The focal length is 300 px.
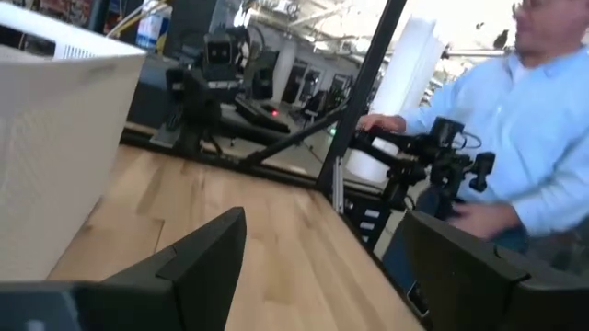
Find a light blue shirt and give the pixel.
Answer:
(515, 138)

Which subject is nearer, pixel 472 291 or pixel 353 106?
pixel 472 291

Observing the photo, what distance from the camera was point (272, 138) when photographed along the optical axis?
0.77 metres

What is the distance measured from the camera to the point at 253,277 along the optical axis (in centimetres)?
34.0

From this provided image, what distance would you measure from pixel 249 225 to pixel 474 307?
0.38 m

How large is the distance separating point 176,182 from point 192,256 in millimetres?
425

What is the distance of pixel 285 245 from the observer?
0.42m

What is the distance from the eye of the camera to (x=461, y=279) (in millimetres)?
73

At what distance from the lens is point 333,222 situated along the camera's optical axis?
53.6 cm

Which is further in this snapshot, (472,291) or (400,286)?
(400,286)

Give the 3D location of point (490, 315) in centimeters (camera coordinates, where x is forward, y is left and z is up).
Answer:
(6.4, -4.2, -3.2)

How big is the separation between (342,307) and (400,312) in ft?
0.28

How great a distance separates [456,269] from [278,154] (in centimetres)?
69.0

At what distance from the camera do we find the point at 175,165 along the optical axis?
51.0cm

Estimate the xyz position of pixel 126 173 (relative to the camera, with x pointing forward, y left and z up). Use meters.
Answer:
(0.434, 0.250, -0.007)

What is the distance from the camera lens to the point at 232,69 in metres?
0.50

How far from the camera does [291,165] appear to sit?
723mm

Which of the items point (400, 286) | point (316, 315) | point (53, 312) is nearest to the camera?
point (53, 312)
